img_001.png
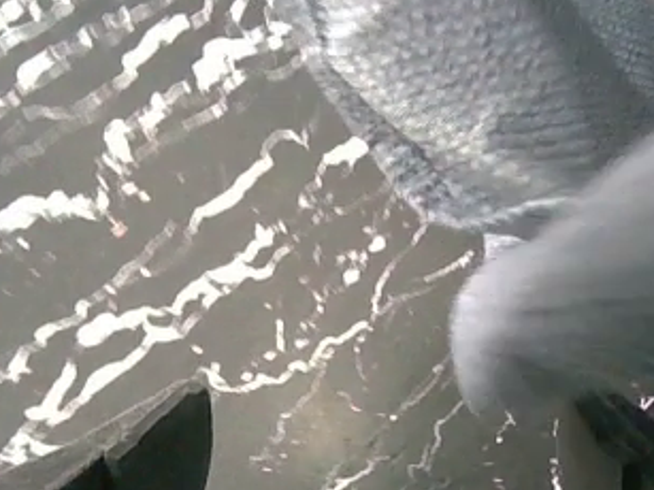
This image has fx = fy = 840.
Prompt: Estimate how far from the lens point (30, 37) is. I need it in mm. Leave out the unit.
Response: 604

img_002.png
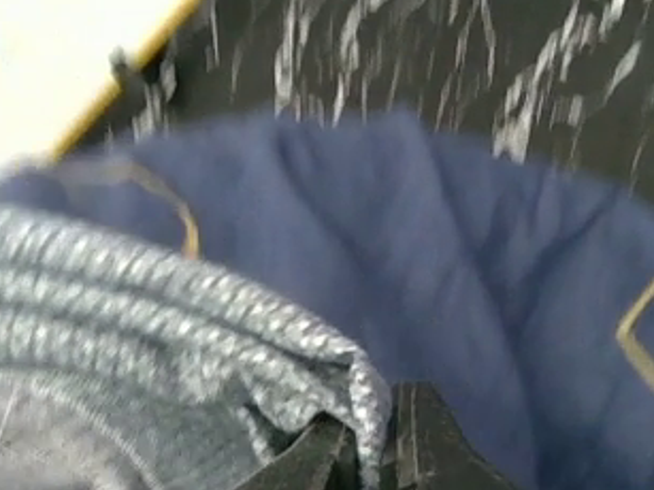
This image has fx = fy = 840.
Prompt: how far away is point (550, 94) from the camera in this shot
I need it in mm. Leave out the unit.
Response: 406

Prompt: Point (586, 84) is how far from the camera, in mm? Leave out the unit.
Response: 395

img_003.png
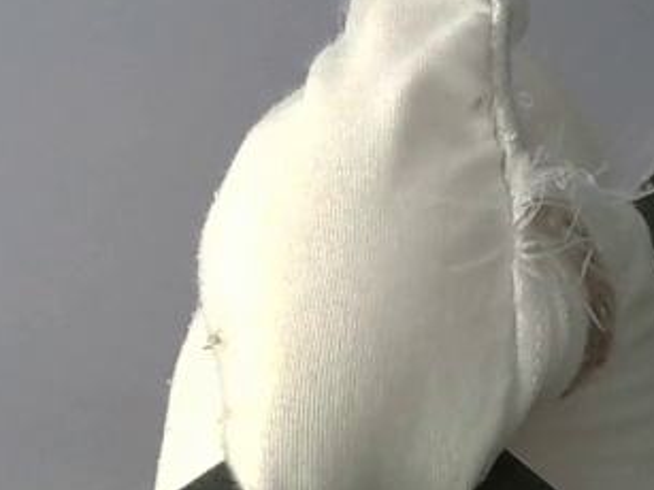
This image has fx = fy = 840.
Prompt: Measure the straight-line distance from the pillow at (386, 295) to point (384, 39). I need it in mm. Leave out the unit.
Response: 39

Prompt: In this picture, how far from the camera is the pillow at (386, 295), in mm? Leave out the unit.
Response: 96

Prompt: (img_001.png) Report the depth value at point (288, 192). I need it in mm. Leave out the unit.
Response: 457

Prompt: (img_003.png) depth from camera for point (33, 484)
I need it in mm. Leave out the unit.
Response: 802

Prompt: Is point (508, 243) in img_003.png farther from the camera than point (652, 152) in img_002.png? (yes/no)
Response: No.

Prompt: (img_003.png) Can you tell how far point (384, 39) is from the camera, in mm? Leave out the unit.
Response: 116

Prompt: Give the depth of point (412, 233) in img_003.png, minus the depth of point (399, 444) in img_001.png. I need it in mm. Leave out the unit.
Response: -253

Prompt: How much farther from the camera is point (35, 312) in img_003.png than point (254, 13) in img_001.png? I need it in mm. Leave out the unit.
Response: 86

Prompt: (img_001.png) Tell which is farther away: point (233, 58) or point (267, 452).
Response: point (233, 58)

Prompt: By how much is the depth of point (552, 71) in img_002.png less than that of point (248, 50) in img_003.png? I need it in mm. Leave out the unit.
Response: 82

